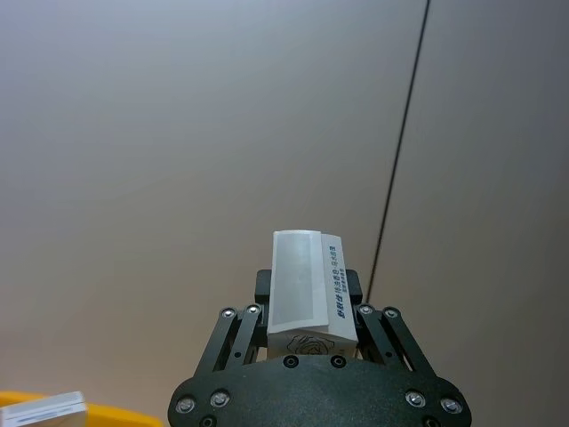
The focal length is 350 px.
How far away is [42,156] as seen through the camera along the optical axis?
1.402 feet

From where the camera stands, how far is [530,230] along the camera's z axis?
0.453 meters

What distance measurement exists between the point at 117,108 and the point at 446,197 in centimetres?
43.0

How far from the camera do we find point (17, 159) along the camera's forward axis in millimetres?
426

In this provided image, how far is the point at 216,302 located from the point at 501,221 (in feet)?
1.262

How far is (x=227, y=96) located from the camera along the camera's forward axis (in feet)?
1.429

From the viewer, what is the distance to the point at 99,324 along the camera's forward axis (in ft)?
1.449

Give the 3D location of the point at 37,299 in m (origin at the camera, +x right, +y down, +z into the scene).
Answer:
(-0.314, 0.109, 0.437)

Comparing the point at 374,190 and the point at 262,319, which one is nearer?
the point at 262,319

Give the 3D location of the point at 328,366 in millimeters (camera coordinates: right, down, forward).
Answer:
(15, 53, 120)

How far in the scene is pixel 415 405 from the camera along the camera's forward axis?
0.351 feet

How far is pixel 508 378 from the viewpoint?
462mm

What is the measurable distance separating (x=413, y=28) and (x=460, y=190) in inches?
8.50

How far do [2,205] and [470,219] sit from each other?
592 millimetres

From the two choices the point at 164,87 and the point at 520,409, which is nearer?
the point at 164,87

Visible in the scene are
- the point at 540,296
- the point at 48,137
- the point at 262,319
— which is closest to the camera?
the point at 262,319

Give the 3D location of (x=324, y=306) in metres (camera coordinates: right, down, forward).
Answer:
(0.016, 0.039, 0.145)

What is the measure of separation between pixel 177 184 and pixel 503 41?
0.452 metres

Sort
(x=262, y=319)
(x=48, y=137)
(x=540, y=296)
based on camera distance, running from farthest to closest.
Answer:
1. (x=540, y=296)
2. (x=48, y=137)
3. (x=262, y=319)

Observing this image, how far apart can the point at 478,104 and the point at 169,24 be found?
1.322 ft

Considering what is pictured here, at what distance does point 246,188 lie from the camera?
44.2cm

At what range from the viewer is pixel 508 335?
0.460m

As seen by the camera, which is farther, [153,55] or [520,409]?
[520,409]
